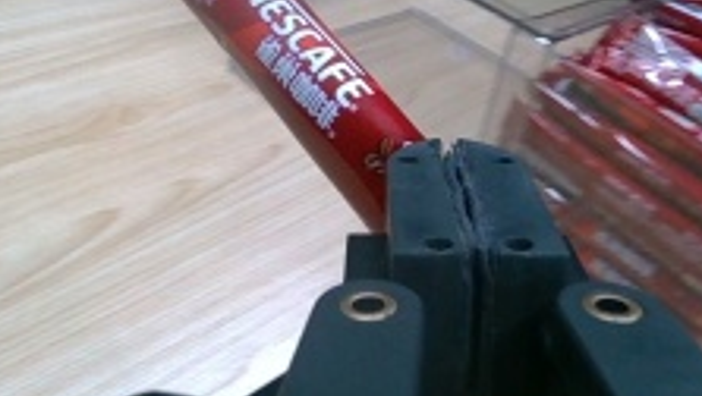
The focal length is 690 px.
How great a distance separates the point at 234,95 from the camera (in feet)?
1.180

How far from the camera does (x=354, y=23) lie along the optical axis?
0.952 ft

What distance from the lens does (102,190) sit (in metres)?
0.293

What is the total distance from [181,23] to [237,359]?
0.241 metres

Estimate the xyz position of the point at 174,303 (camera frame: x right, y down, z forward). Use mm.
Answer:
(-64, 38, 254)

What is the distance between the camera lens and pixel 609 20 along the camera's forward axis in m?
0.243

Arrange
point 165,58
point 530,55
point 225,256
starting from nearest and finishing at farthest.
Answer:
point 530,55
point 225,256
point 165,58

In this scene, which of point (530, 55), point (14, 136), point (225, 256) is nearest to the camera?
point (530, 55)

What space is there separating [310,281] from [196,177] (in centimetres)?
7.7

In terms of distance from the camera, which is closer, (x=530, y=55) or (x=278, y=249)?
(x=530, y=55)

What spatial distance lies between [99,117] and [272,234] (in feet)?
0.365

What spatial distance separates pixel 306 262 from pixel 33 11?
0.802ft

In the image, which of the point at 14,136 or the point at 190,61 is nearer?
the point at 14,136

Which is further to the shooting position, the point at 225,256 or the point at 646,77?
the point at 225,256

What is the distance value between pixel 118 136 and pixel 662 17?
0.801 feet

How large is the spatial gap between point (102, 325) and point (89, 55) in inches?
7.21

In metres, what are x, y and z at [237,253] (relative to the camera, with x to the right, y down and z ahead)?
(-0.045, 0.022, 0.277)

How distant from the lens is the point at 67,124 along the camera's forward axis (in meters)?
0.323

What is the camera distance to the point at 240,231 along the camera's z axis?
286 millimetres

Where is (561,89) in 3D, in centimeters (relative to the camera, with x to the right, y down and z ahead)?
(7.4, -3.8, 23.3)

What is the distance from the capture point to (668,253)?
222 millimetres

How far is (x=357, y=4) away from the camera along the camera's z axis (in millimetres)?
284

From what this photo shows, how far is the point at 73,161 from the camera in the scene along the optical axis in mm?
304
